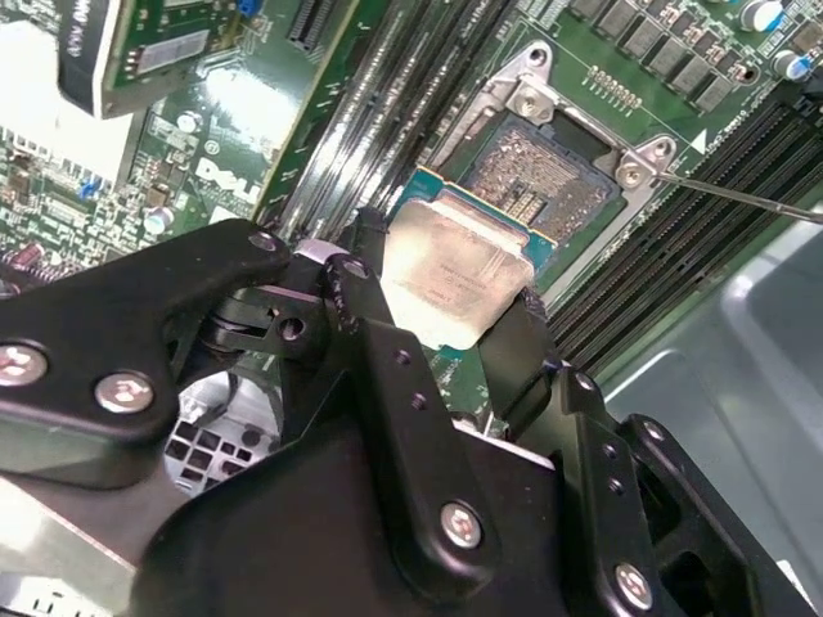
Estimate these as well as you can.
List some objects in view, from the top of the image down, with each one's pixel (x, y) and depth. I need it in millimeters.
green expansion card: [116, 58]; 107 mm
blue-topped capacitor: [790, 66]; 156 mm
green motherboard: [301, 116]; 148 mm
metal CPU socket: [535, 179]; 184 mm
blue-topped capacitor: [158, 220]; 201 mm
black memory slot: [686, 244]; 199 mm
metal CPU socket: [453, 268]; 143 mm

